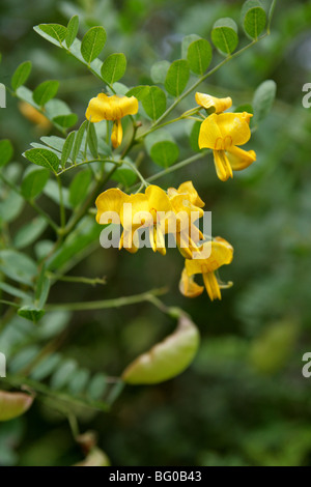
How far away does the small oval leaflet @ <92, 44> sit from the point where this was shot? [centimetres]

about 32.8cm

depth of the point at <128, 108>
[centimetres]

about 31.7cm

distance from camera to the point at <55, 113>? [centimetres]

about 37.7cm

